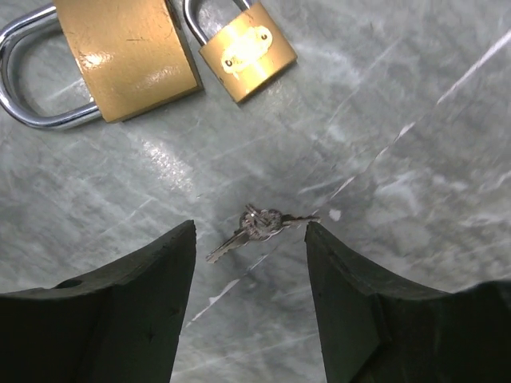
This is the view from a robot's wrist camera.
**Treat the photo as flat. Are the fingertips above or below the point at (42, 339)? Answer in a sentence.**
The fingertips appear above the point at (42, 339) in the photo.

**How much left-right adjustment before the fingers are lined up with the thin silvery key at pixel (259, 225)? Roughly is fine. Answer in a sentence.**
I'd say 4 mm to the right.

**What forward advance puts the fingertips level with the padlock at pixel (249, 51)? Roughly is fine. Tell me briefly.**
The padlock at pixel (249, 51): 61 mm.

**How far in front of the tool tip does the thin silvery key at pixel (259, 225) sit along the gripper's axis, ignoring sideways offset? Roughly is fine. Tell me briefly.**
The thin silvery key at pixel (259, 225): 14 mm.

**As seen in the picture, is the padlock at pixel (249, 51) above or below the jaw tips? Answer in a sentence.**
The padlock at pixel (249, 51) appears above the jaw tips in the picture.

